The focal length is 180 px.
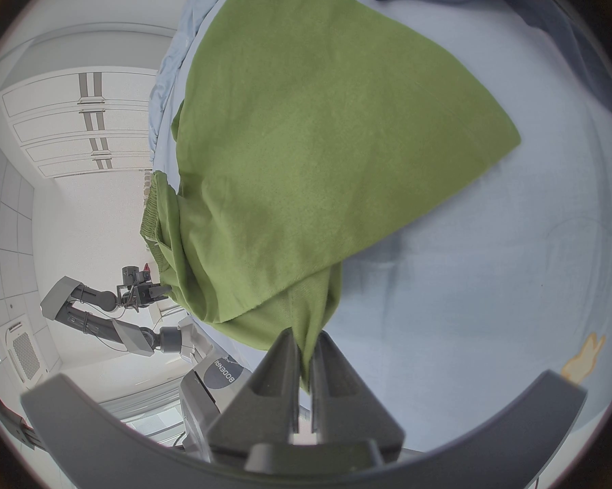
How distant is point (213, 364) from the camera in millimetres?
261

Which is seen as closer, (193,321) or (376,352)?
(376,352)

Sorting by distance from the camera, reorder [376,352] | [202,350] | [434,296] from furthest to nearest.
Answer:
[202,350] > [376,352] > [434,296]

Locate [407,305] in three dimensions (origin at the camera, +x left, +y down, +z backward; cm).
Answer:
(-4.9, 3.0, -7.6)

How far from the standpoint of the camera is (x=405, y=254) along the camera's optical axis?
0.07 m

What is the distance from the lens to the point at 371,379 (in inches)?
3.78

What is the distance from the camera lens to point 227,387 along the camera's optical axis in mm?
209

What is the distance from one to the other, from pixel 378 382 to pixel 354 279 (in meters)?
0.07

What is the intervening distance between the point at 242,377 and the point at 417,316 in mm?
271

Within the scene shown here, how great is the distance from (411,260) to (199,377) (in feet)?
1.19

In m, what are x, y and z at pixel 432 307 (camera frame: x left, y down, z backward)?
(-0.058, 0.029, -0.068)

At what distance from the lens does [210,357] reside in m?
0.28

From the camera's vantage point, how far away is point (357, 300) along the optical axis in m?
0.09

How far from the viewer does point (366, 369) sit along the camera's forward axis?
97 millimetres

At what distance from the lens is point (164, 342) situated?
37.8cm

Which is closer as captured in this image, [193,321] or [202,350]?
[202,350]

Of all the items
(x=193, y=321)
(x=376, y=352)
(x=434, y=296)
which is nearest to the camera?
(x=434, y=296)

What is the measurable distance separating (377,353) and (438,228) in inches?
3.05

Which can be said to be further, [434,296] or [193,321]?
[193,321]

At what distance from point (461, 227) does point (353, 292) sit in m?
0.06

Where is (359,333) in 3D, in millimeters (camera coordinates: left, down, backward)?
(-32, 53, -97)

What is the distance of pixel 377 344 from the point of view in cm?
9.0
